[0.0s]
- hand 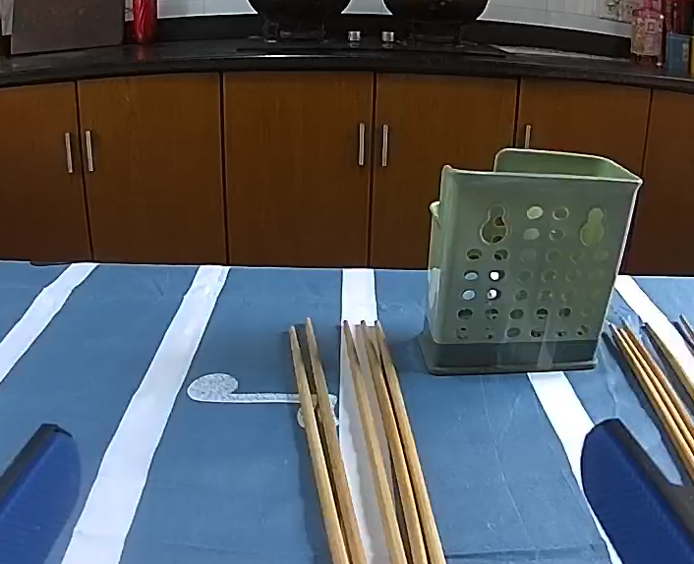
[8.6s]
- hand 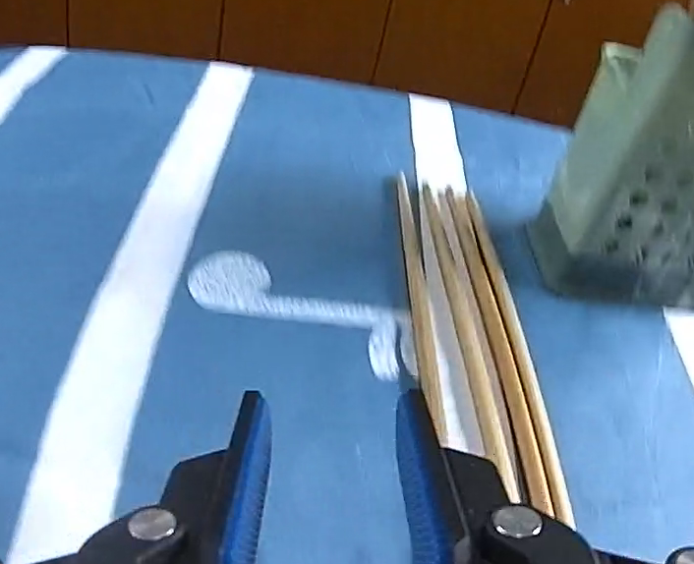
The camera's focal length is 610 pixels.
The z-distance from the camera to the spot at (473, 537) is 0.08 m.
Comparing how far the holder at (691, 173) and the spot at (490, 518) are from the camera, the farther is the holder at (691, 173).
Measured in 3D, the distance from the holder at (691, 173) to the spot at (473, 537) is 0.22 m.
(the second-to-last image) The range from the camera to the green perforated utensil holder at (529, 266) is 0.38 m.
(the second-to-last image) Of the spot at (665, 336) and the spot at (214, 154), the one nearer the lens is the spot at (665, 336).
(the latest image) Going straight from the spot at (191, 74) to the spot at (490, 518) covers 0.35 m.
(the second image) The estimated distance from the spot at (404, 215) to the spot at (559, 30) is 1.30 m.
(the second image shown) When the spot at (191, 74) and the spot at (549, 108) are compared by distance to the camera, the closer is the spot at (191, 74).
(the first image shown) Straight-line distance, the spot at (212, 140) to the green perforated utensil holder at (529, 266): 1.24 m.
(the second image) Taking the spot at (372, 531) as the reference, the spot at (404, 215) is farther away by 0.12 m.
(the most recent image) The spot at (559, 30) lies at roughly 1.34 m from the camera.
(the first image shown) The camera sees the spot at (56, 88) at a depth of 1.38 m.
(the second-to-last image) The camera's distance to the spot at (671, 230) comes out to 1.68 m.
